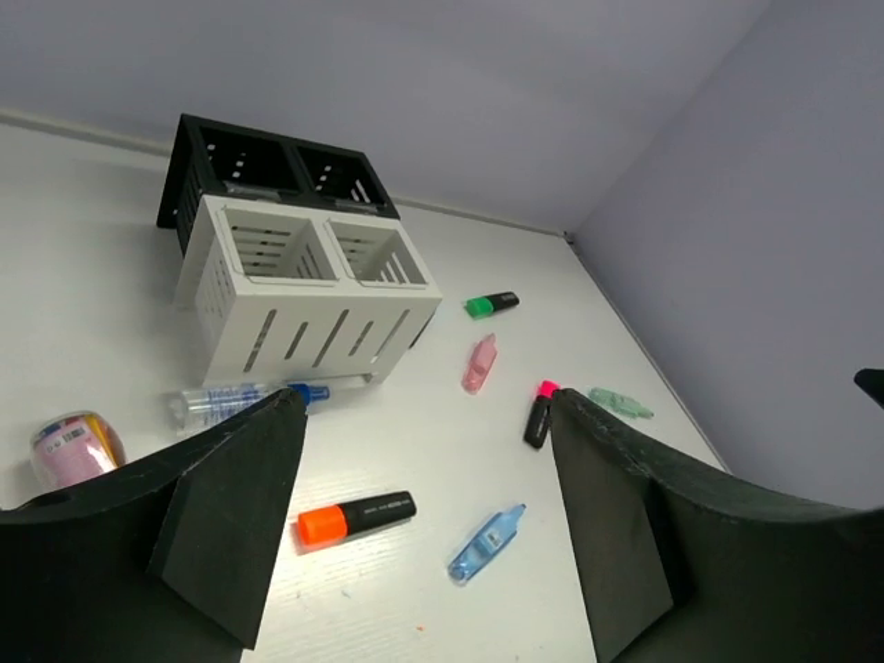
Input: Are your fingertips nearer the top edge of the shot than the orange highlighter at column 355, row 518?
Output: yes
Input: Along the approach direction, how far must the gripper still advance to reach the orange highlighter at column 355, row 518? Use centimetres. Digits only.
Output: 7.9
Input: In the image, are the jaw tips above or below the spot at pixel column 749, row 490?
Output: above
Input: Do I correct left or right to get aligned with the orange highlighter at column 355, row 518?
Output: left
